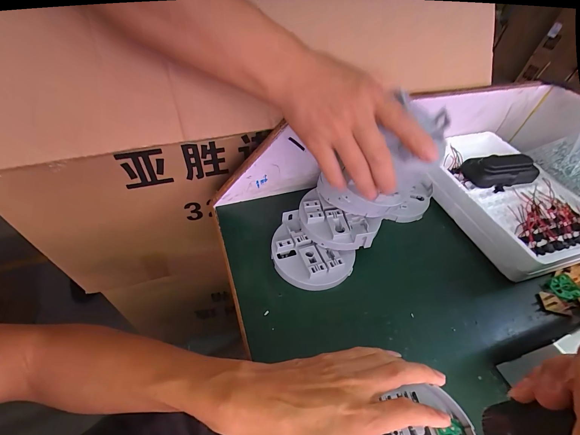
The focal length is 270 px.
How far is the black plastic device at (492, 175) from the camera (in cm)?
39.2
